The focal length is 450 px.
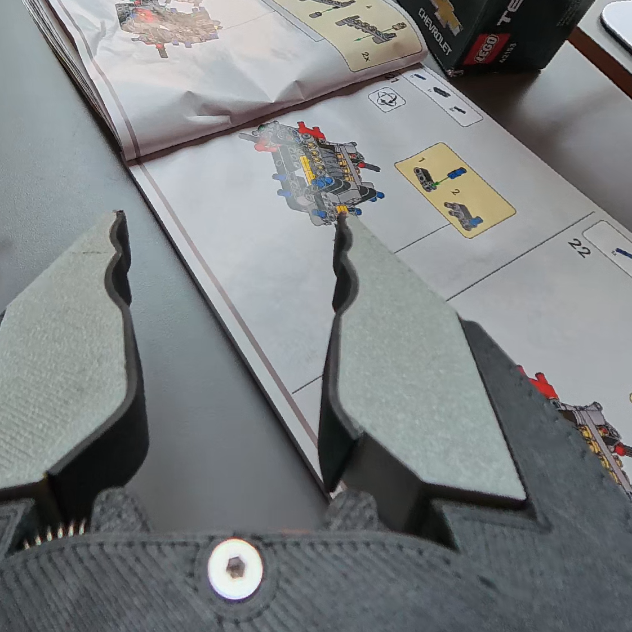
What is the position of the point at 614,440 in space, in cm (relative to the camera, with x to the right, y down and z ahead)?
(10.4, 4.2, 19.6)

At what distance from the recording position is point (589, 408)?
19.9 centimetres

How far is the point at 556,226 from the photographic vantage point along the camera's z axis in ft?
0.779

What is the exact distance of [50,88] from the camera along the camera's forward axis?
0.211 m

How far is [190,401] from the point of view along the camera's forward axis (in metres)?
0.165

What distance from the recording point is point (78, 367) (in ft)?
0.245

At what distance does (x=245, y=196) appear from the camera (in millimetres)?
205

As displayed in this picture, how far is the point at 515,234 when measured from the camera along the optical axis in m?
0.230

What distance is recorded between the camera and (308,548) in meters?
0.056

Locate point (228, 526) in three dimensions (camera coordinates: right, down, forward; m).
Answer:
(-0.030, 0.066, 0.153)

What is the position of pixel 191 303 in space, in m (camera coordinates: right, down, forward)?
(-0.052, -0.006, 0.181)

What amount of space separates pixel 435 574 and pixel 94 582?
0.121 ft

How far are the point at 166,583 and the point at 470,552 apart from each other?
3.7 cm

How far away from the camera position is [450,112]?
259 millimetres
